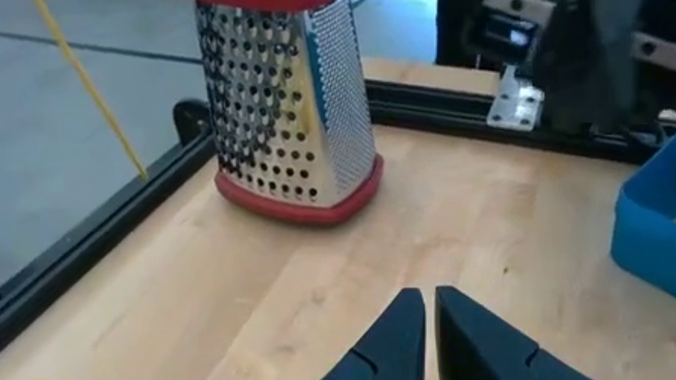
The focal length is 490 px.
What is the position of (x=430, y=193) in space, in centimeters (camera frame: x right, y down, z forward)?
(9.1, 0.3, 47.6)

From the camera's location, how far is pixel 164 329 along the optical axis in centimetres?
37.5

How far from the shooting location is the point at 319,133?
0.40 metres

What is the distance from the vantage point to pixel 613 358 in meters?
0.31

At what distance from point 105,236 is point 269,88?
0.674 feet

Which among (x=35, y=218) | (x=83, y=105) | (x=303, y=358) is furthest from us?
(x=83, y=105)

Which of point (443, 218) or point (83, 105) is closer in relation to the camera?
point (443, 218)

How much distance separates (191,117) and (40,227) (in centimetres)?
166.2

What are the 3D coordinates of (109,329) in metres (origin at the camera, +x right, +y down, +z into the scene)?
(-0.173, 0.106, 0.381)

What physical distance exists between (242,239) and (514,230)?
0.24m

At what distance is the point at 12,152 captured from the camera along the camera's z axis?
2433 mm

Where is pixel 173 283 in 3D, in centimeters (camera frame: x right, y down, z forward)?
(-13.5, 7.8, 41.2)

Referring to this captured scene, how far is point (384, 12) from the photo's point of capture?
11.278 feet

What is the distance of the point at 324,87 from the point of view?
0.38 m

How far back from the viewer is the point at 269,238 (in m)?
0.45

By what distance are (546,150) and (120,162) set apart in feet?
6.99

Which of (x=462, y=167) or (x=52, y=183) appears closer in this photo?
(x=462, y=167)

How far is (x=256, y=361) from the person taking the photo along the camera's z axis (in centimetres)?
34.4

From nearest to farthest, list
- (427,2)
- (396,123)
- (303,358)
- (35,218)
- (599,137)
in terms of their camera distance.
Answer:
(303,358) → (599,137) → (396,123) → (35,218) → (427,2)

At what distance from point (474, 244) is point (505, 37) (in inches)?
8.42

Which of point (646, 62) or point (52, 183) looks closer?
point (646, 62)

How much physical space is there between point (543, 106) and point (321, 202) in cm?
29.3

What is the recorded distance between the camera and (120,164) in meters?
2.27
